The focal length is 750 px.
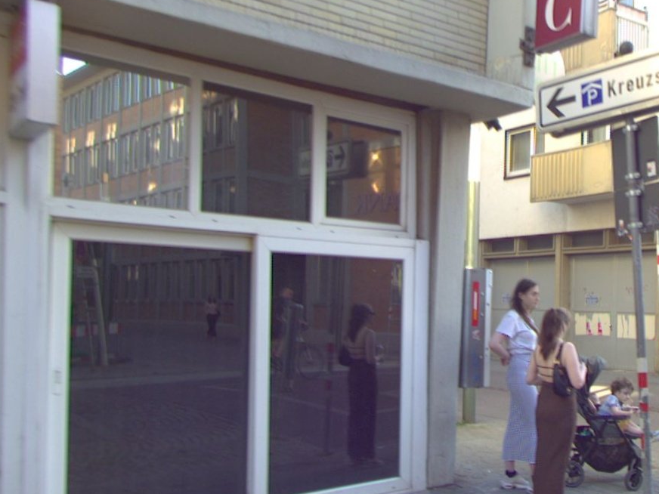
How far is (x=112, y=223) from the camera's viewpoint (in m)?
4.97

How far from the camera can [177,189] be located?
5.19 meters

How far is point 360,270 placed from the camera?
5.98 m

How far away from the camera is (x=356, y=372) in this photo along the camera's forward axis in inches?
286

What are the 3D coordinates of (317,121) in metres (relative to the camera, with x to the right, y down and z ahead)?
(-0.07, -0.91, 5.82)

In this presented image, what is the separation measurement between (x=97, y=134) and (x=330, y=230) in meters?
1.72

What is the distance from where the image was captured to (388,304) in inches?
250

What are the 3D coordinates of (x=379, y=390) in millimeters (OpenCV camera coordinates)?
(483, 1321, 7141)

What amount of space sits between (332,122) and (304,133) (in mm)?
291

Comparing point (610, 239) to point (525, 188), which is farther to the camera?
point (525, 188)

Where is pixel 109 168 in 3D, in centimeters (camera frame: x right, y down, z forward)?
(-133, -45, 492)

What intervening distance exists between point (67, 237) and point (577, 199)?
1751 cm

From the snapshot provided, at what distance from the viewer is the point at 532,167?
65.1 feet

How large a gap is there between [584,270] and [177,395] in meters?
17.4

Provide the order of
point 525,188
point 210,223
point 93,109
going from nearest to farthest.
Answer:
point 93,109 < point 210,223 < point 525,188

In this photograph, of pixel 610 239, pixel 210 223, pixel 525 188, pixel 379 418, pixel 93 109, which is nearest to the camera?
pixel 93 109

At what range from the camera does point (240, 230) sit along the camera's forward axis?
541 centimetres

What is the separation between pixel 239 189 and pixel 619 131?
106 inches

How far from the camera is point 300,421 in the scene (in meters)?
9.58

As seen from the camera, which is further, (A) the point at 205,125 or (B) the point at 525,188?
(B) the point at 525,188

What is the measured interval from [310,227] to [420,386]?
1.59 m

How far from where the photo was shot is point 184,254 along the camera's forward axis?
207 inches

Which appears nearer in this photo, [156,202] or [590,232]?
[156,202]
